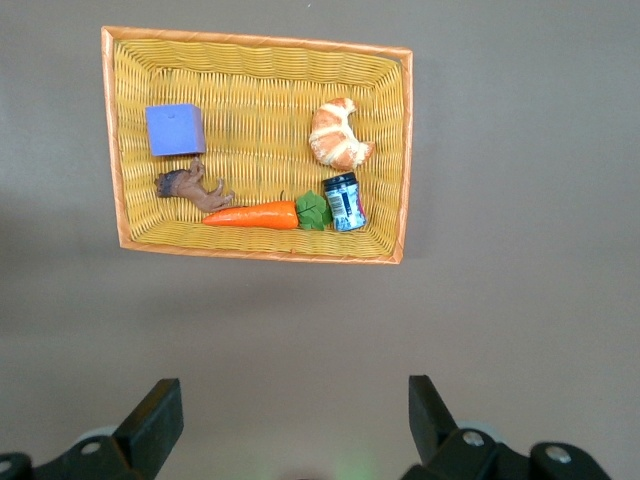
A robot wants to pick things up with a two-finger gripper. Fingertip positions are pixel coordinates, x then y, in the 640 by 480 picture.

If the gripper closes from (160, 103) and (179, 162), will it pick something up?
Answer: Yes

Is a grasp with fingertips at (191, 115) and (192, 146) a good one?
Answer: No

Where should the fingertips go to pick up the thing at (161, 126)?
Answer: [[171, 162], [176, 101]]

